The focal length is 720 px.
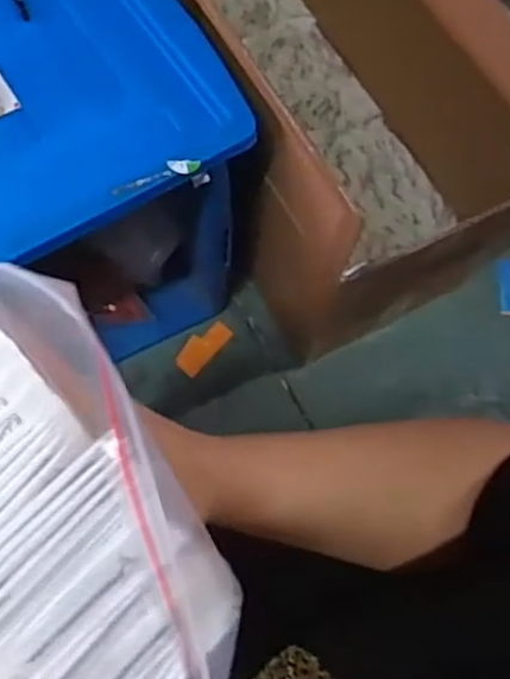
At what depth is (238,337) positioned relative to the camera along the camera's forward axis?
1096 millimetres

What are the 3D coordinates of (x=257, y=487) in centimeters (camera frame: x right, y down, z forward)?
(0.1, 7.7, 39.9)

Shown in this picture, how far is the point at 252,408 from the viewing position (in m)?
1.099

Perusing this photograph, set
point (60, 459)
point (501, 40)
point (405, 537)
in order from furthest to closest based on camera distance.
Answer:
point (501, 40) → point (405, 537) → point (60, 459)

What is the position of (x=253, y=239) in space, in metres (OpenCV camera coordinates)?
(-0.002, -0.146, 1.027)

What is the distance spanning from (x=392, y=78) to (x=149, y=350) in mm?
575

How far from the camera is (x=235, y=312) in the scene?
1.096m

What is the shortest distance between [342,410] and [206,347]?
22.0cm

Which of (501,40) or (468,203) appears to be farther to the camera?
(468,203)

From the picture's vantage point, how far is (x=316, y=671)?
0.371 meters

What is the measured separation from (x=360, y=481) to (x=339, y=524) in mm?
26

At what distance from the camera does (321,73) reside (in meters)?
1.167

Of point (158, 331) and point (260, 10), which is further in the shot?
point (260, 10)

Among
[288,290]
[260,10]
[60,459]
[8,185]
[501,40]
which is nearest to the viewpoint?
[60,459]

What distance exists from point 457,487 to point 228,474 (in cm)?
12.5

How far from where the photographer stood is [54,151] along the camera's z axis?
0.684m

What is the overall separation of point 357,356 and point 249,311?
0.176m

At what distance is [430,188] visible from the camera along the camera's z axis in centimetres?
109.7

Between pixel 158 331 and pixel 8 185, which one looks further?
pixel 158 331

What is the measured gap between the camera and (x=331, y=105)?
1139 mm

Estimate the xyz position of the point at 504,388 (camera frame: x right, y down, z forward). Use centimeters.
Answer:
(40.5, 7.5, 121.2)

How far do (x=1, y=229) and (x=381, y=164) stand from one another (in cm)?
64.3

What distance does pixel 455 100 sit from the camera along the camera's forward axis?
0.975 meters
